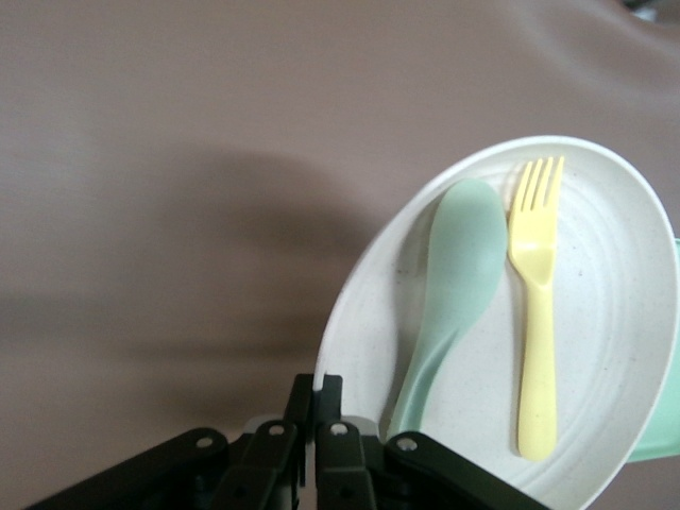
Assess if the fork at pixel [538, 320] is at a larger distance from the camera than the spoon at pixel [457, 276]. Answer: Yes
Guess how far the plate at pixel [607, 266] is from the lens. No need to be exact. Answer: 203 millimeters
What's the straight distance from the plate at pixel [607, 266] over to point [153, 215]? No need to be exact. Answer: 267 millimeters
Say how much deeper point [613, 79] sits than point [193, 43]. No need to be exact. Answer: 132 millimeters
